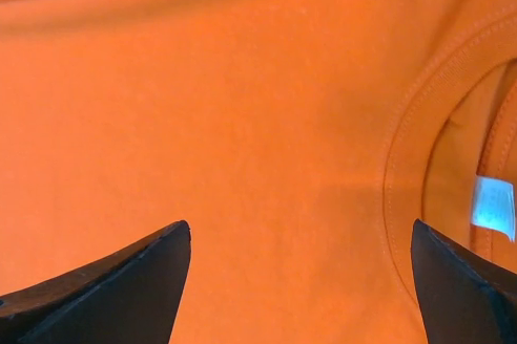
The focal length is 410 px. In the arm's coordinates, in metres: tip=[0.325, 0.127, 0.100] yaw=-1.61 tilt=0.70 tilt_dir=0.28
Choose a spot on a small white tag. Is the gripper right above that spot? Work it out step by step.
Small white tag: pixel (495, 194)
Spot straight below the gripper: (346, 181)
Offset right in the image ≈ 0.077 m
Offset up in the image ≈ -0.001 m
Image right, in the arm's axes = (cos(yaw), sin(yaw)) = (cos(-1.61), sin(-1.61)) = (-0.039, -0.999)
Image up, in the arm's axes = (-sin(yaw), cos(yaw)) = (0.999, -0.039)
Move = offset right × image right + offset up × image up = 0.077 × (-0.039, -0.999) + (-0.001) × (0.999, -0.039) = (-0.004, -0.077) m
New position = tip + move = (0.325, 0.127) + (-0.004, -0.077) = (0.321, 0.050) m
Distance to move = √((-0.004)² + (-0.077)²) = 0.077 m
Lined up (within 0.02 m)? 0.077 ≥ 0.02, so no
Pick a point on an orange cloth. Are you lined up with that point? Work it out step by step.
Orange cloth: pixel (298, 93)
Spot straight below the gripper: (346, 181)
Offset right in the image ≈ -0.027 m
Offset up in the image ≈ 0.049 m
Image right, in the arm's axes = (cos(yaw), sin(yaw)) = (cos(-1.61), sin(-1.61)) = (-0.039, -0.999)
Image up, in the arm's axes = (-sin(yaw), cos(yaw)) = (0.999, -0.039)
Move = offset right × image right + offset up × image up = -0.027 × (-0.039, -0.999) + 0.049 × (0.999, -0.039) = (0.050, 0.025) m
New position = tip + move = (0.325, 0.127) + (0.050, 0.025) = (0.375, 0.152) m
Distance to move = √(0.050² + 0.025²) = 0.056 m
Lined up (within 0.02 m)? 0.056 ≥ 0.02, so no
